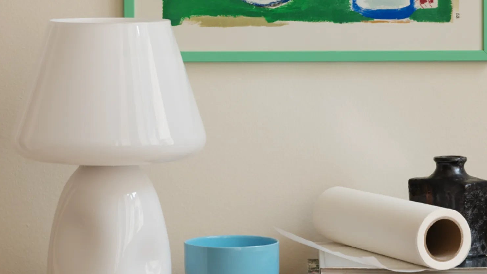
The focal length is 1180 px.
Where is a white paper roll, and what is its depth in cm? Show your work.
Pixel: (393, 227)
Endpoints: (315, 208), (469, 246)
Size in pixels = sqrt((469 - 315)**2 + (246 - 208)**2) = 159 px
Physical size ~ 22.6 cm
Depth = focal length * physical size / size in pixels = 1180 * 22.6 / 159 = 167.7 cm
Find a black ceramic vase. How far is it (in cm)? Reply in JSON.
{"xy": [457, 196], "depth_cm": 172.6}
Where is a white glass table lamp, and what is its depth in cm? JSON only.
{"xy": [108, 141], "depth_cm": 161.5}
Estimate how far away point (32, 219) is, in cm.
191.8
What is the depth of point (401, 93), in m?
1.918
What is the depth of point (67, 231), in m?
1.675
